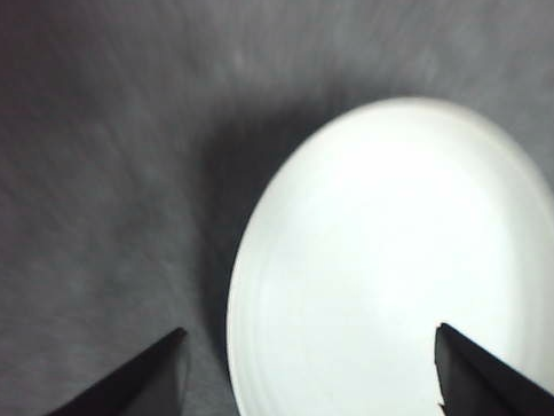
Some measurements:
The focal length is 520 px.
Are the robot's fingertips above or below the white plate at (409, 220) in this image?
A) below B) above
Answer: A)
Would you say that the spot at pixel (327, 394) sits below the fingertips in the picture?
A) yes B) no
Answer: A)
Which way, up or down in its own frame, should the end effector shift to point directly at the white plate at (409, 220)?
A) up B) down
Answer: B)
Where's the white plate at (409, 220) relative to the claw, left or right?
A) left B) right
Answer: B)
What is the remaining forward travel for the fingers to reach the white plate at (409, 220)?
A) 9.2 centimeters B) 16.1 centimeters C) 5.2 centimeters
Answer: B)
